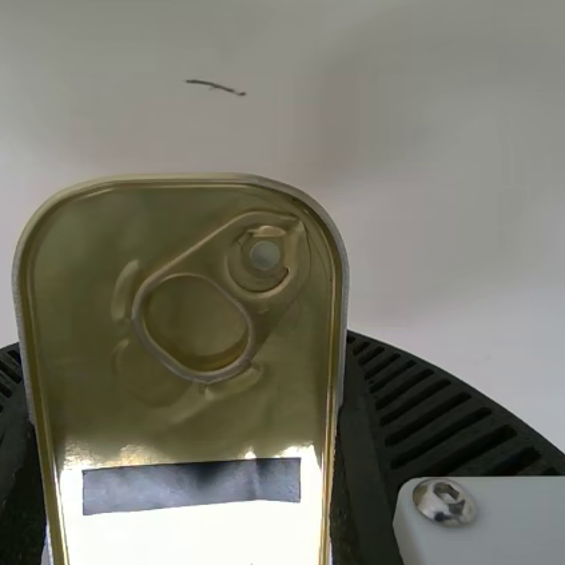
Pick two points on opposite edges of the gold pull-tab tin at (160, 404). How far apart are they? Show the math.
Real span ~ 5.3 cm
Edge pixels: (28, 404), (341, 404)
Apparent span = 341 - 28 = 313 px
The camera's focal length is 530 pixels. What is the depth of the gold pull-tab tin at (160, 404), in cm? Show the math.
Distance from the camera = focal length * real span / apparent span = 530 * 5.3 / 313 = 9.0 cm
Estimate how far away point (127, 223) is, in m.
0.08
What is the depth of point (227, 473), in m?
0.09
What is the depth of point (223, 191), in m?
0.08
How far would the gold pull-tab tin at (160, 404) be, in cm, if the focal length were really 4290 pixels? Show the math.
Distance from the camera = focal length * real span / apparent span = 4290 * 5.3 / 313 = 72.6 cm
